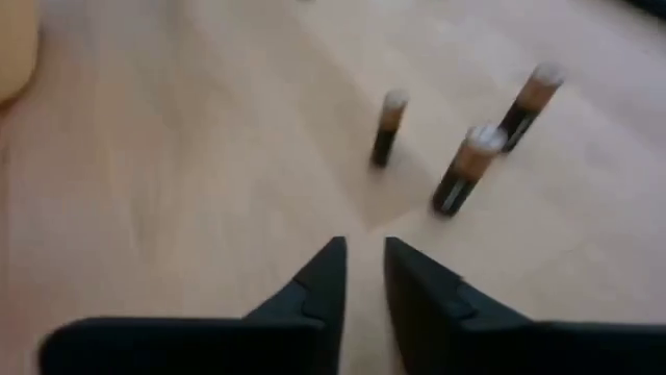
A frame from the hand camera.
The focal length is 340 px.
Find the real distance, not the image one, between point column 543, row 46 and point column 96, row 284. Reply in plain English. The Euclidean distance from point column 543, row 46 to point column 96, row 284 measures 31.8 cm.
Report the depth value at point column 96, row 284. Reply in plain English. Point column 96, row 284 sits 12.8 cm from the camera.
Depth of point column 599, row 222 from the viewer? Reply in plain English. The distance from the camera to point column 599, row 222 is 16.4 cm.
I need to know which is nearer the camera, point column 543, row 46 or point column 118, row 75. Reply in plain English. Of point column 543, row 46 and point column 118, row 75, the shallower in depth is point column 118, row 75.
checking depth order, point column 514, row 243 or point column 328, row 71 nearer the camera? Reply in plain English. Of point column 514, row 243 and point column 328, row 71, nearest the camera position is point column 514, row 243.
How far into the scene is point column 79, row 206, counting from the camera? Reply in plain English. Along the camera's viewing axis, point column 79, row 206 is 14.7 cm out.
Please estimate how far point column 328, row 71 lies from point column 118, row 75. Reply in plain English. The real-world distance between point column 328, row 71 and point column 118, row 75 is approximately 12.6 cm.
